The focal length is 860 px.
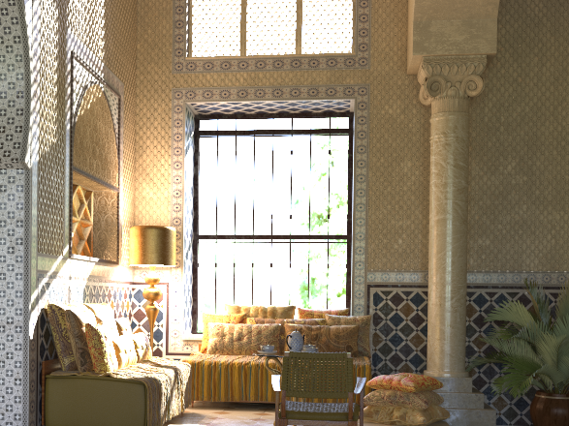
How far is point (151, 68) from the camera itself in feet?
48.3

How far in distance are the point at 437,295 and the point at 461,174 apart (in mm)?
1859

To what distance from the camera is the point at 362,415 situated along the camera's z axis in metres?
8.36

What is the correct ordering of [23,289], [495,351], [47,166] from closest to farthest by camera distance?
[23,289], [47,166], [495,351]

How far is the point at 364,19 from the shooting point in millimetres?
14568

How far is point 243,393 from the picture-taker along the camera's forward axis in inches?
502

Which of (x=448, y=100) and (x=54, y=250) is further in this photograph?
(x=448, y=100)

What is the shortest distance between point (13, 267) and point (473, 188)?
776cm

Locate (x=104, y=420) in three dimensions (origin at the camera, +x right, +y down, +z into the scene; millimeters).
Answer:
(-2068, 2380, 9564)

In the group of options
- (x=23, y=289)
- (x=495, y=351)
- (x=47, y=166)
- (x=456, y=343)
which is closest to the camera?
(x=23, y=289)

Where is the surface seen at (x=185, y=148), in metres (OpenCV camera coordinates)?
(-1.68, -1.08, 14.62)

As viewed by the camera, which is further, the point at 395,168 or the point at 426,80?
the point at 395,168

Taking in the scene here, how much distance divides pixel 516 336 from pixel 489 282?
1920 millimetres

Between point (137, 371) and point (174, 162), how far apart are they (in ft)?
16.4

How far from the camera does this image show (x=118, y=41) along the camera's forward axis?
1362 centimetres

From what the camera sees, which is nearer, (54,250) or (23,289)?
(23,289)

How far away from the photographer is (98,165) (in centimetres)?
1233

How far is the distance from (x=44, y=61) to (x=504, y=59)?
762 cm

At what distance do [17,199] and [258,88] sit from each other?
5977 millimetres

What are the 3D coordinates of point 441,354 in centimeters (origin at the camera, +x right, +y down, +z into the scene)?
(237, 215, 1305)

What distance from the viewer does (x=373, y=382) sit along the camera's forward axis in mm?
11860

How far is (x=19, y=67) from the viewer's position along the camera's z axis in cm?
961

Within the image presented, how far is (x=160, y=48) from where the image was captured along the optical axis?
14755 millimetres
